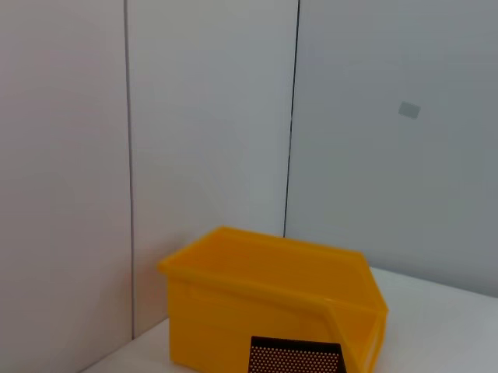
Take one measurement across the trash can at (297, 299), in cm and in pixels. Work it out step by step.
Real size ≈ 23.8 cm
Edge pixels: (168, 299), (384, 299)
Size in the image = 384 - 168 = 216 px
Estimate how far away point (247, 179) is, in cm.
72.2
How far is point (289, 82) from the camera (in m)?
0.792
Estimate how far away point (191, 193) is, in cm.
59.8
